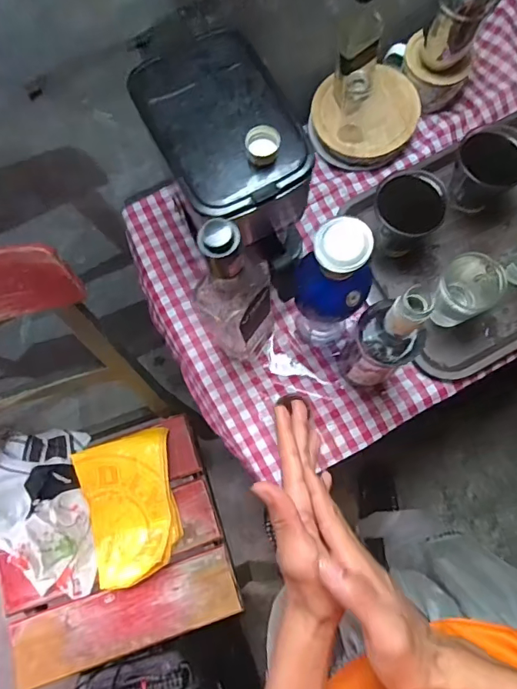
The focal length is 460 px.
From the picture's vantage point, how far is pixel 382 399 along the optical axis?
24.82 inches

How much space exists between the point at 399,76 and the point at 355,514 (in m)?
0.974

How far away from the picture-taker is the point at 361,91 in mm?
585

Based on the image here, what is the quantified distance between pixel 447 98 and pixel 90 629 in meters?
1.042

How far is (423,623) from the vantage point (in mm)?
307

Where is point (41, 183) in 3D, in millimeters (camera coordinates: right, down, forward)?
(-286, -212, 612)

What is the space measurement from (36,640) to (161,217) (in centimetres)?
75.4

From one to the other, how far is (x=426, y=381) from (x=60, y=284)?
0.483m

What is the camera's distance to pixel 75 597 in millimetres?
821

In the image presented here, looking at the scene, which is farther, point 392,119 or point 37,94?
point 392,119

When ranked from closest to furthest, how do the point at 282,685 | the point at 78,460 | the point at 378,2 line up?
the point at 282,685 → the point at 378,2 → the point at 78,460

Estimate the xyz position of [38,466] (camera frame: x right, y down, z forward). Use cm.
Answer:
(-39.7, 22.0, 83.5)

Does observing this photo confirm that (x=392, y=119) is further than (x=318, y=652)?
Yes

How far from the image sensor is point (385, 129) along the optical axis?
66.8 cm

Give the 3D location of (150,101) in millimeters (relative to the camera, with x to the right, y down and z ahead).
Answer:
(-108, -244, 464)

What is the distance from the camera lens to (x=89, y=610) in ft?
2.676

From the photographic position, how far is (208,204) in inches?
17.37

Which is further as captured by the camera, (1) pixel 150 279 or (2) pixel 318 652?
(1) pixel 150 279

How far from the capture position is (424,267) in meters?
0.674

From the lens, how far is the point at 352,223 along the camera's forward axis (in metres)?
0.411

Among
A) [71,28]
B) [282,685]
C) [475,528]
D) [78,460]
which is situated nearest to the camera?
[282,685]

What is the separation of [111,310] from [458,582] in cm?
78.9

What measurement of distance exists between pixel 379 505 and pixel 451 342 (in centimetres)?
70.8
